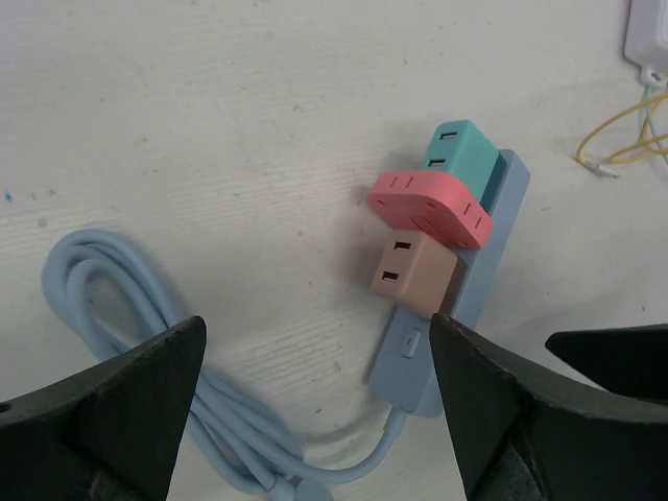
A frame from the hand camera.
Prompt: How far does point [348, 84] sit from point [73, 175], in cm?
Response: 16.7 cm

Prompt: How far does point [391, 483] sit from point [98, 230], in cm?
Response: 23.7 cm

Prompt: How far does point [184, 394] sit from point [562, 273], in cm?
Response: 30.1 cm

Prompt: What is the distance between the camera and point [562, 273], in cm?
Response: 32.3 cm

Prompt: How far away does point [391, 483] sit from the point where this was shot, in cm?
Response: 27.0 cm

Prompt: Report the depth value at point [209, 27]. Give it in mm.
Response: 231 mm

